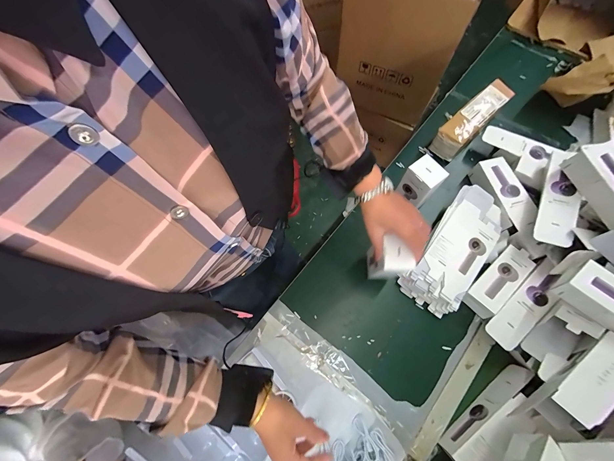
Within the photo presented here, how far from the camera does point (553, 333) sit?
53.0 centimetres

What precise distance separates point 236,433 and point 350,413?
236mm

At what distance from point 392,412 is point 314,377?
0.585 feet

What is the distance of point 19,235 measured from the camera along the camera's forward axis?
0.145 metres

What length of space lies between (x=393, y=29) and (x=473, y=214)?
3.270ft

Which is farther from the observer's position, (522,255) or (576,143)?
(576,143)

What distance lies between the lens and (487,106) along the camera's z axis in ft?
2.401

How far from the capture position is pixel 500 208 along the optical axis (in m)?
0.667

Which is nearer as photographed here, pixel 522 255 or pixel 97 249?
pixel 97 249

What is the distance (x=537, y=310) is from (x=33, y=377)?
32.09 inches

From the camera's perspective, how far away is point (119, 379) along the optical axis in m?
0.315

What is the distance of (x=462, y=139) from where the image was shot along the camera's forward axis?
0.708 meters

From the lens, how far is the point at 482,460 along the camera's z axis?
0.487 m

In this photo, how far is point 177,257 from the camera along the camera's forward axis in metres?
0.216

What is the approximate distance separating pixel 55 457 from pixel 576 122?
4.923 feet

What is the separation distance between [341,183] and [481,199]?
1.342 feet

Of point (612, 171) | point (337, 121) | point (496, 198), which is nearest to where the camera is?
point (337, 121)

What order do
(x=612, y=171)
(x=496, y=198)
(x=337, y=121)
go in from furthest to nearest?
(x=496, y=198), (x=612, y=171), (x=337, y=121)

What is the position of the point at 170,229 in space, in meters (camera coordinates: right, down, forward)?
(-0.104, -0.001, 0.202)

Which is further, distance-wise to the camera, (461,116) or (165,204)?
(461,116)

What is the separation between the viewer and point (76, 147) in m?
0.145

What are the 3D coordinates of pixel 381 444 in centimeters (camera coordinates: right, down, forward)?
(14.6, 42.2, 52.2)

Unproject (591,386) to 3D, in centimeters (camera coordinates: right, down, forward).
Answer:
(46.1, 25.2, 42.9)
